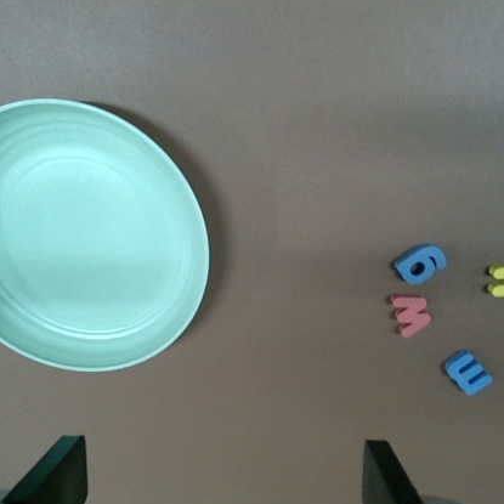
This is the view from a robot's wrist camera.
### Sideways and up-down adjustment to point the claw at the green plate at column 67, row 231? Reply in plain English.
It needs 12.9 cm left and 8.5 cm up.

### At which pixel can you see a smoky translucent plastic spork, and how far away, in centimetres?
I can't spot any smoky translucent plastic spork.

